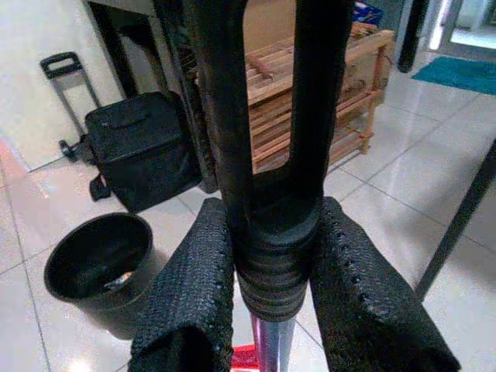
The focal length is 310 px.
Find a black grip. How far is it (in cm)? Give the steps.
Location: (74, 66)
Edges: (43, 70), (77, 58)
Size in pixels = sqrt((77 - 43)**2 + (70 - 58)**2) = 36 px
Physical size ~ 13.6 cm
Distance = focal length * physical size / size in pixels = 310 * 13.6 / 36 = 117.1 cm
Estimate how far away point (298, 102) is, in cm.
6.8
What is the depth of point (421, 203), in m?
0.994
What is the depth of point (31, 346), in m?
0.831
